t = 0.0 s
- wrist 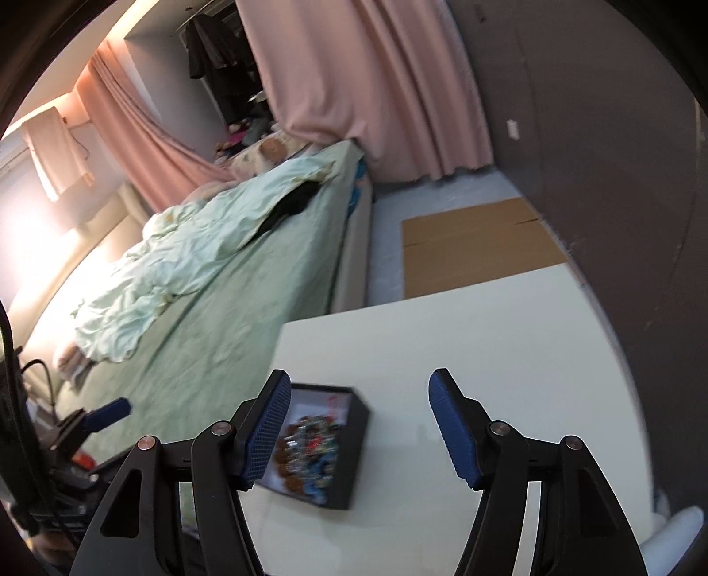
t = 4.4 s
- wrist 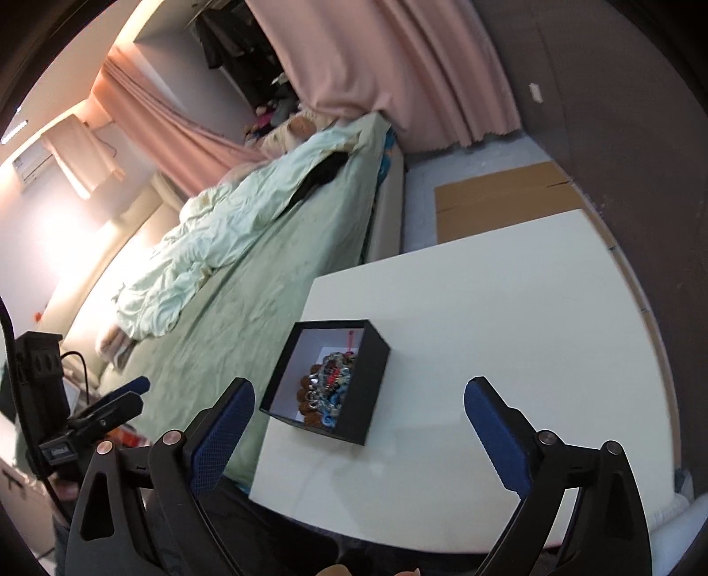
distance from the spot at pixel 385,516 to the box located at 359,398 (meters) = 0.118
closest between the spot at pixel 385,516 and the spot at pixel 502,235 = spot at pixel 385,516
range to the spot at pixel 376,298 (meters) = 0.371
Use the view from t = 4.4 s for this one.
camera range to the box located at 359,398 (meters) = 0.248
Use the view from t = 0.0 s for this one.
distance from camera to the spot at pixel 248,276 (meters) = 0.622
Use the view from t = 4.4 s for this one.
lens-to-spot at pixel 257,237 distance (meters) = 0.782
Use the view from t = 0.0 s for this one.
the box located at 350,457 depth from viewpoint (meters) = 0.222
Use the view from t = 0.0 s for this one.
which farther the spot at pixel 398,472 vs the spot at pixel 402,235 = spot at pixel 402,235
